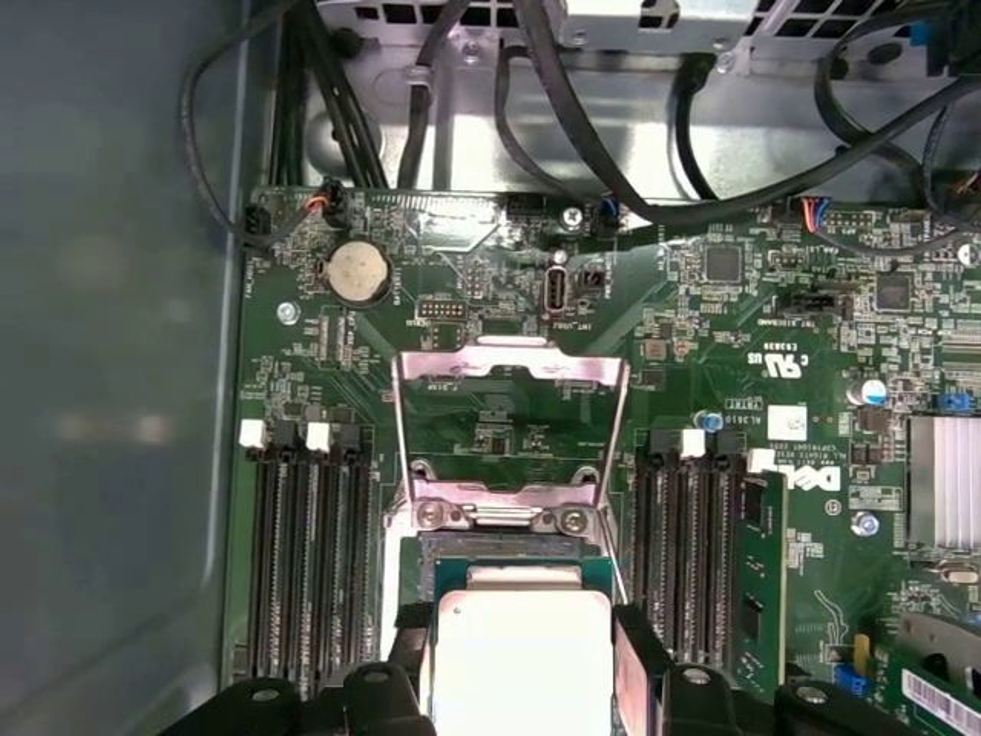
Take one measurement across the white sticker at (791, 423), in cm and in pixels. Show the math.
Real size ≈ 1.3 cm
Edge pixels: (768, 423), (807, 423)
Size in the image = 807 - 768 = 39 px
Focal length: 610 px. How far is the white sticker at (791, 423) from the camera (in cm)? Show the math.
Depth = focal length * real size / size in the image = 610 * 1.3 / 39 = 20.3 cm
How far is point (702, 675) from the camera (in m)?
0.107
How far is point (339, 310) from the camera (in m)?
0.205
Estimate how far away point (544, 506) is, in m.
0.195
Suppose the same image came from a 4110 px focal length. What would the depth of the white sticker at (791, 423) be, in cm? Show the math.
Depth = focal length * real size / size in the image = 4110 * 1.3 / 39 = 137.0 cm
